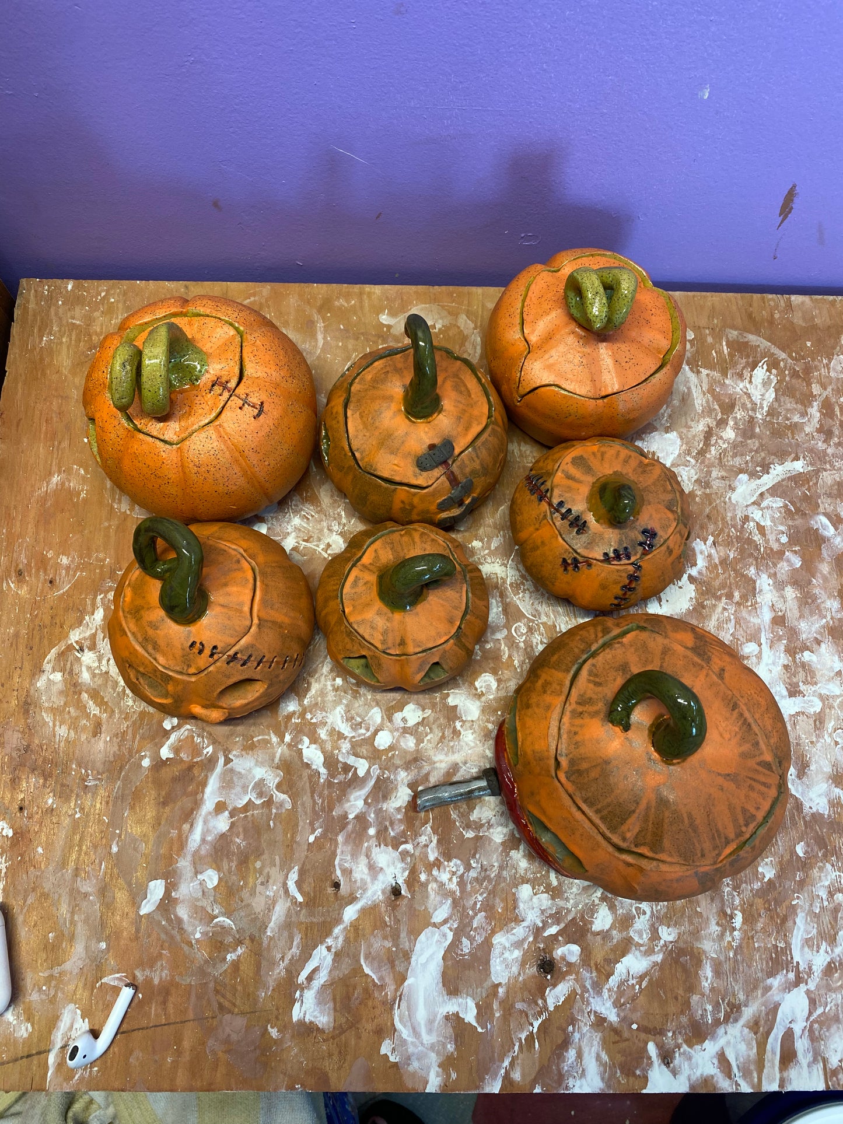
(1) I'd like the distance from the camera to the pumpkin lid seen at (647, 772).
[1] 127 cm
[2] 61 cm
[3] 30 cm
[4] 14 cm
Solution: 3
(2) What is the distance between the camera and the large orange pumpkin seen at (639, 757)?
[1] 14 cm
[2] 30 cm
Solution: 2
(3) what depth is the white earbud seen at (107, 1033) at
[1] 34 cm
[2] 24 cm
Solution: 1
